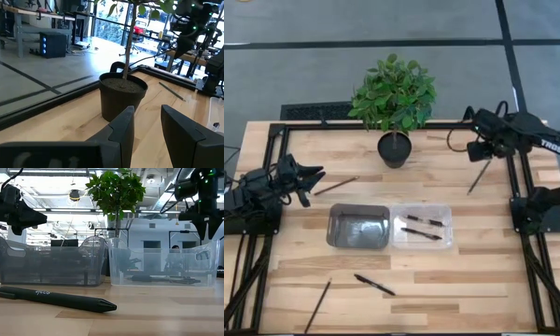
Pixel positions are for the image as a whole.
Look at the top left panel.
The potted plant at pixel (122, 93) — left of the gripper or not?
[A] Yes [B] No
-> A
How far is it, along the gripper's heading, from the fingertips to the potted plant at pixel (122, 93)?
[A] 19.9 centimeters [B] 10.9 centimeters
-> A
